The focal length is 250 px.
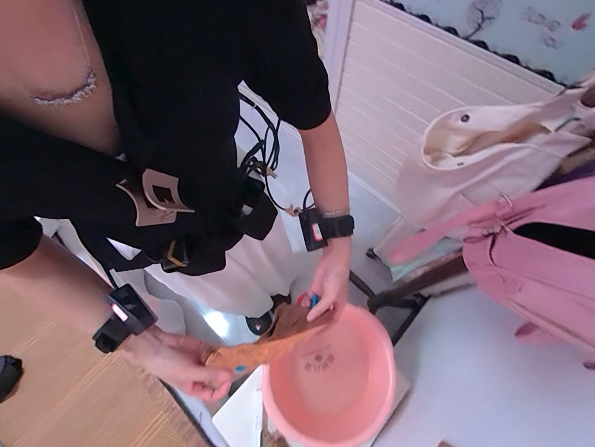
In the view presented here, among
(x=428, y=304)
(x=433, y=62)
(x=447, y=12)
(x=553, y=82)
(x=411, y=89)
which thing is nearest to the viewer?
(x=553, y=82)

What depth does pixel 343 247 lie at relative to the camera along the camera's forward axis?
1.412 feet

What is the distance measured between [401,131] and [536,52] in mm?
448

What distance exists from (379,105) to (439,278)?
71.9cm

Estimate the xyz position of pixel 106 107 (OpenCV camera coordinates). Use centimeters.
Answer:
(-14.9, -9.1, 19.6)

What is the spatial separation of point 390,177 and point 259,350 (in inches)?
44.43

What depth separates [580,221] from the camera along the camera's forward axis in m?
0.261

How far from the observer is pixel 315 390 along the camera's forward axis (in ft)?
2.410

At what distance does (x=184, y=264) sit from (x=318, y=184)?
27.2cm

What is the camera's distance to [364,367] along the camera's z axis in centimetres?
74.4

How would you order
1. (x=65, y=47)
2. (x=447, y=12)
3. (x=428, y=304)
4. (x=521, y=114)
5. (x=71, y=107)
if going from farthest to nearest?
(x=428, y=304), (x=447, y=12), (x=521, y=114), (x=71, y=107), (x=65, y=47)

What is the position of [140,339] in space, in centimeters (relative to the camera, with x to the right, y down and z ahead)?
(-22.8, 16.9, 36.5)

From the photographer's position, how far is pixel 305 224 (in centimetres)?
41.9

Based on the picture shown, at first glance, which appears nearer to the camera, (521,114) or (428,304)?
(521,114)

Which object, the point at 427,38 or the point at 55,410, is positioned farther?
the point at 55,410

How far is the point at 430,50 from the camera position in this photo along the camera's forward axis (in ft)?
2.527

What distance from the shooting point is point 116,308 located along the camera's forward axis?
340 millimetres

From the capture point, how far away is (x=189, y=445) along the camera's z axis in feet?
2.353

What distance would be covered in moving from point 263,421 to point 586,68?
1182 millimetres

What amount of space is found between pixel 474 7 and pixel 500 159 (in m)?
0.533

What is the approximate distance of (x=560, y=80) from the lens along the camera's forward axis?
593 millimetres

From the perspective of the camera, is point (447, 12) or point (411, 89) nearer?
point (447, 12)

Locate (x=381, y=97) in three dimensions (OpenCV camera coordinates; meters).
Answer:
(0.336, -0.500, 1.002)
